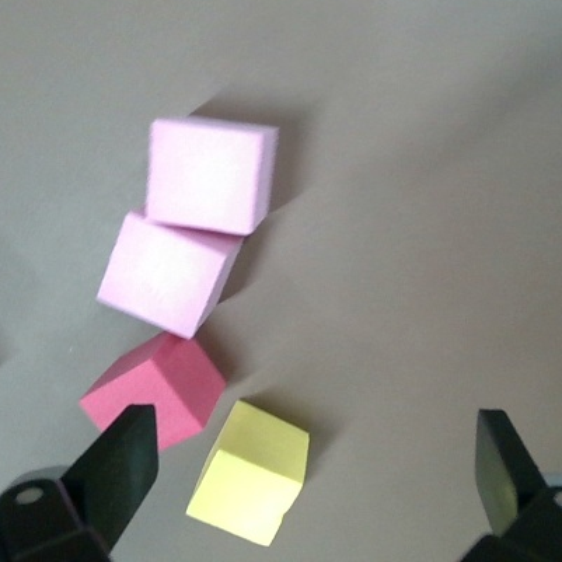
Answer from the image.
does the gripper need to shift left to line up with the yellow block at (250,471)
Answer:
Yes
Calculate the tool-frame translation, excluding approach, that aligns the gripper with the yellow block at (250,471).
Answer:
Left by 5.8cm, down by 11.5cm
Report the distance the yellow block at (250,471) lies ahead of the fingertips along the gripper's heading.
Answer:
18.7cm
